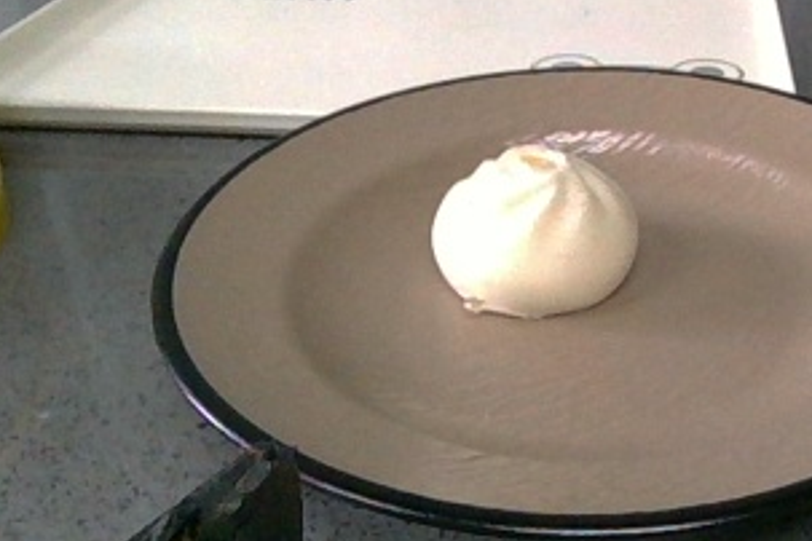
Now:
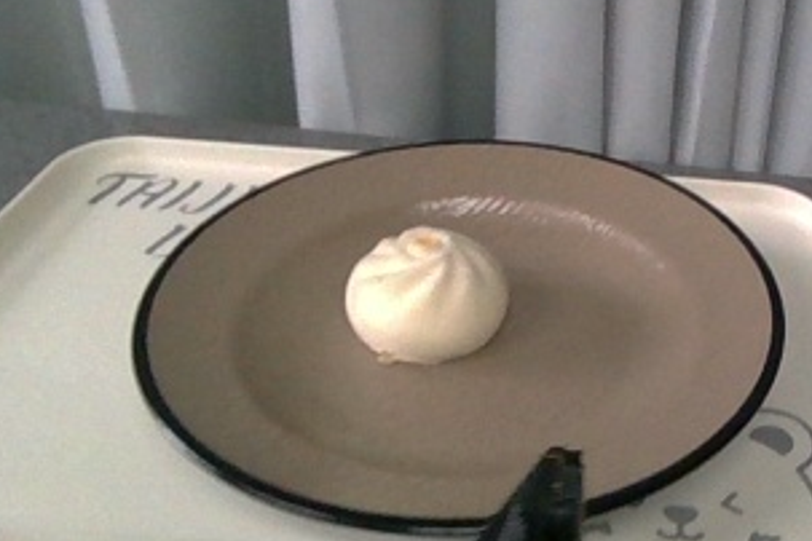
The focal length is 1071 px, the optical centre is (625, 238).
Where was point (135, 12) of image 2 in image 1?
out of view
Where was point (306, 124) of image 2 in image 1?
out of view
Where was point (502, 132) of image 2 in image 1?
out of view
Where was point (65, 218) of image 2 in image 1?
out of view
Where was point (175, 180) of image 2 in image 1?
out of view
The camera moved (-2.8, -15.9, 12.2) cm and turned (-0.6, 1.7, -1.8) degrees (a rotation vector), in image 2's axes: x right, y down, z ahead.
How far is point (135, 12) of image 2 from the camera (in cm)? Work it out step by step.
Match in image 1: out of view, so can't triangulate
Depth by eye: about 56.6 cm
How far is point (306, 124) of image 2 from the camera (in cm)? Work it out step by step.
Match in image 1: out of view, so can't triangulate
Depth by eye: about 59.1 cm
